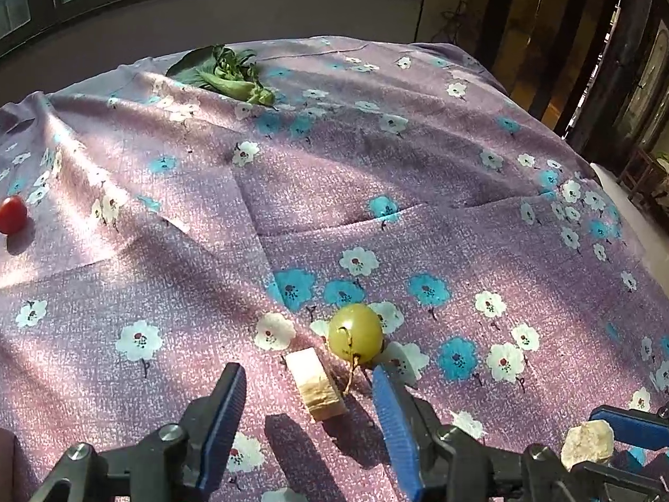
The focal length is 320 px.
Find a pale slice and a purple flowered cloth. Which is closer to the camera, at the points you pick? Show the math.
Pale slice: pixel (315, 383), depth ≈ 11.3 cm
Purple flowered cloth: pixel (418, 177), depth ≈ 21.8 cm
Depths: 11.3 < 21.8
Answer: pale slice
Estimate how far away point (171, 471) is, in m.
0.063
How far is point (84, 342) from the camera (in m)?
0.137
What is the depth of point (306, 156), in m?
0.214
